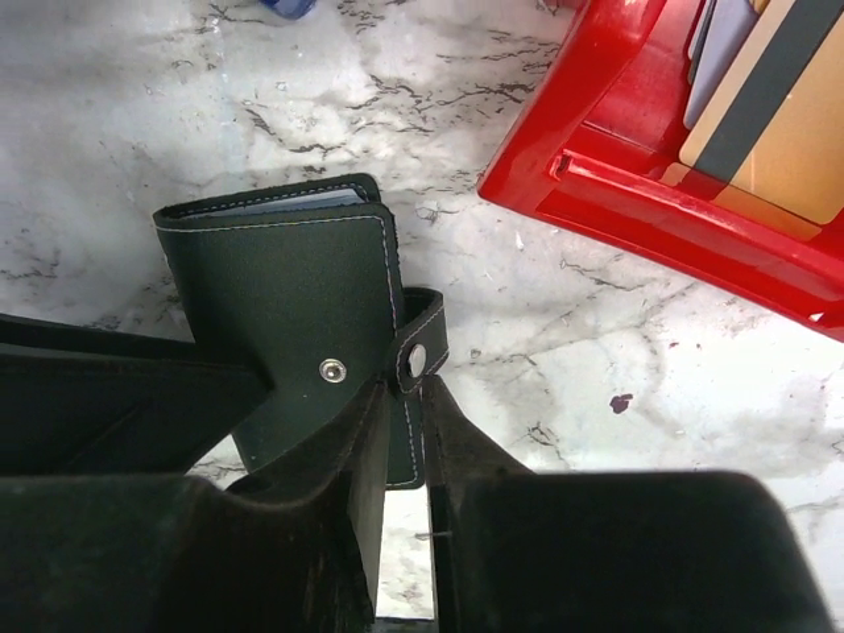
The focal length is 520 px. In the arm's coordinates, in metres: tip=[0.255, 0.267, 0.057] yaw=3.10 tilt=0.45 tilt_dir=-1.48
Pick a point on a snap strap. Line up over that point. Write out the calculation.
Snap strap: pixel (422, 346)
Going straight down, the gripper lands at: (407, 380)
Gap right in the picture ≈ 0.004 m
Gap up in the picture ≈ 0.007 m
Picture right, in the arm's axes = (cos(yaw), sin(yaw)) = (cos(3.10), sin(3.10)) = (-0.999, 0.042)
Picture up, in the arm's axes = (-sin(yaw), cos(yaw)) = (-0.042, -0.999)
Move = gap right · picture right + gap up · picture up = 0.004 · (-0.999, 0.042) + 0.007 · (-0.042, -0.999) = (-0.004, -0.007) m
Goal = tip + move = (0.255, 0.267) + (-0.004, -0.007) = (0.251, 0.260) m
Distance to move = √((-0.004)² + (-0.007)²) = 0.008 m
Lined up before moving (within 0.02 m)? 0.008 < 0.02, so yes
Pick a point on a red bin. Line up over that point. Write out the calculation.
Red bin: pixel (621, 198)
Going straight down, the gripper lands at: (407, 380)
Gap right in the picture ≈ 0.054 m
Gap up in the picture ≈ 0.054 m
Picture right, in the arm's axes = (cos(yaw), sin(yaw)) = (cos(3.10), sin(3.10)) = (-0.999, 0.042)
Picture up, in the arm's axes = (-sin(yaw), cos(yaw)) = (-0.042, -0.999)
Move = gap right · picture right + gap up · picture up = 0.054 · (-0.999, 0.042) + 0.054 · (-0.042, -0.999) = (-0.056, -0.052) m
Goal = tip + move = (0.255, 0.267) + (-0.056, -0.052) = (0.199, 0.215) m
Distance to move = √((-0.056)² + (-0.052)²) = 0.076 m
Lined up before moving (within 0.02 m)? 0.076 ≥ 0.02, so no
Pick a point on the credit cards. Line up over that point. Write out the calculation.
Credit cards: pixel (778, 106)
Going straight down, the gripper lands at: (407, 380)
Gap right in the picture ≈ 0.101 m
Gap up in the picture ≈ 0.073 m
Picture right, in the arm's axes = (cos(yaw), sin(yaw)) = (cos(3.10), sin(3.10)) = (-0.999, 0.042)
Picture up, in the arm's axes = (-sin(yaw), cos(yaw)) = (-0.042, -0.999)
Move = gap right · picture right + gap up · picture up = 0.101 · (-0.999, 0.042) + 0.073 · (-0.042, -0.999) = (-0.104, -0.069) m
Goal = tip + move = (0.255, 0.267) + (-0.104, -0.069) = (0.151, 0.198) m
Distance to move = √((-0.104)² + (-0.069)²) = 0.125 m
Lined up before moving (within 0.02 m)? 0.125 ≥ 0.02, so no
